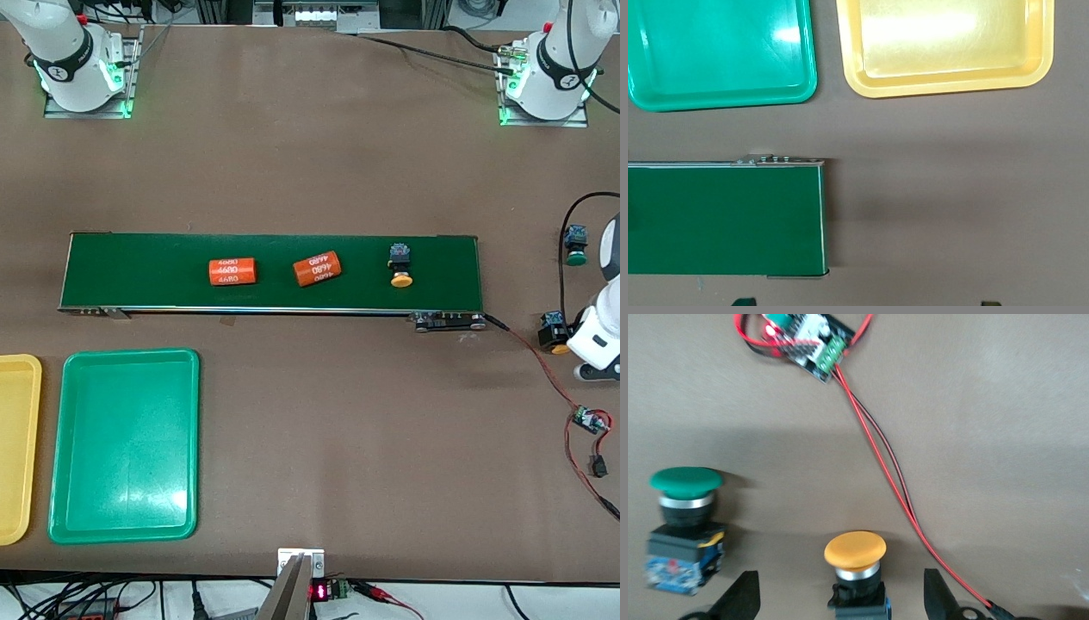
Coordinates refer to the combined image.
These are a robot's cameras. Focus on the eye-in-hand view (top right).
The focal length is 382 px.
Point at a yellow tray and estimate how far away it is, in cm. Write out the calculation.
Pixel: (945, 18)
Endpoints: (838, 16), (1054, 16)
Size in pixels = 1054 - 838 = 216 px
Physical size ≈ 27.0 cm
Depth = focal length · physical size / size in pixels = 382 · 27.0 / 216 = 47.8 cm
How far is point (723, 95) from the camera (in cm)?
51.0
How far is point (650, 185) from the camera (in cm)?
47.7
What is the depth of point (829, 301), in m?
0.590
